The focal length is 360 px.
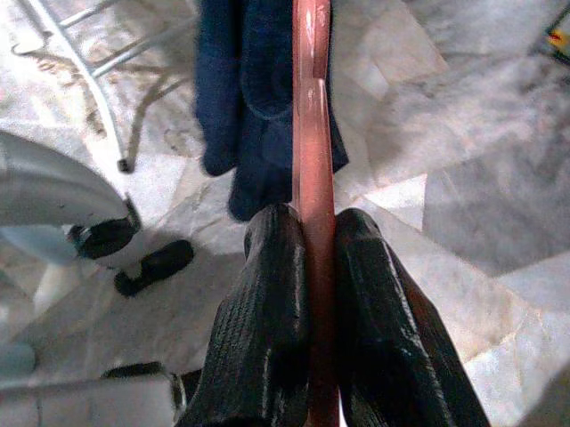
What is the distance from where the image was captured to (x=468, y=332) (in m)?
0.766

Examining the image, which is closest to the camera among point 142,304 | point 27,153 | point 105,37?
point 27,153

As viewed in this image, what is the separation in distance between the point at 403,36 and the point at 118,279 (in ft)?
3.362

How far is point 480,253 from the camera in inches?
32.57

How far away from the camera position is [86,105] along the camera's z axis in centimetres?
99.1

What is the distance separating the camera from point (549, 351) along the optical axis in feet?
2.465

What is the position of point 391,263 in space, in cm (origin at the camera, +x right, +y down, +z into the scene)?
(1.9, 1.0, 6.7)

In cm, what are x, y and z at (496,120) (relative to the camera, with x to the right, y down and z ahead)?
(55.6, -23.9, 95.6)

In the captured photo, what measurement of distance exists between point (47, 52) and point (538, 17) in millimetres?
1491

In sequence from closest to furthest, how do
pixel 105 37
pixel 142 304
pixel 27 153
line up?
1. pixel 27 153
2. pixel 142 304
3. pixel 105 37

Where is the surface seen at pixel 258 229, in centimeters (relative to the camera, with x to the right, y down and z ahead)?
(-0.6, 0.4, 7.9)

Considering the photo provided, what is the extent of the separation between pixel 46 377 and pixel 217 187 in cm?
55.7

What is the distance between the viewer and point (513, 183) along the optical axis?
0.891 meters

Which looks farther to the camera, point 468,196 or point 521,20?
point 521,20

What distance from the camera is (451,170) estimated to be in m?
0.904

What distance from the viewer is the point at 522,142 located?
93.0cm

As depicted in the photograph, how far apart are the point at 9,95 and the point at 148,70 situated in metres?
0.398

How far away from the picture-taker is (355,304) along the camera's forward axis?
2.49 inches

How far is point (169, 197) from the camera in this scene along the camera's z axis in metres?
0.887

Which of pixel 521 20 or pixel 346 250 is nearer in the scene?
pixel 346 250

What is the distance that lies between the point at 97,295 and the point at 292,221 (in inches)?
34.79

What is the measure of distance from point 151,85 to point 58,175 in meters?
0.701

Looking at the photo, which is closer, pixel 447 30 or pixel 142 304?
pixel 142 304
